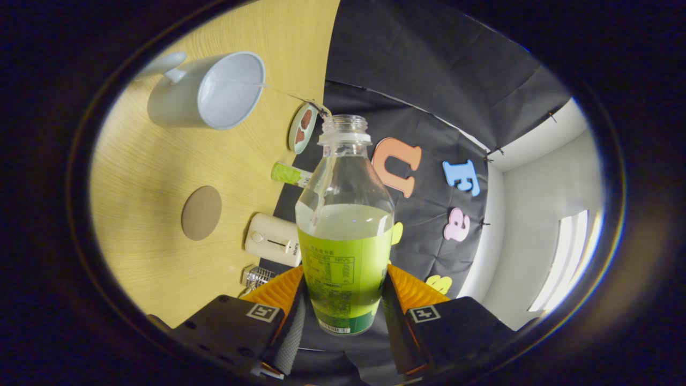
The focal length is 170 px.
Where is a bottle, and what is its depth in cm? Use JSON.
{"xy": [344, 207], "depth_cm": 9.2}
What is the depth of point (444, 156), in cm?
97.1
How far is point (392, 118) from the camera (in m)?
0.863
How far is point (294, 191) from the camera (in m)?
0.752
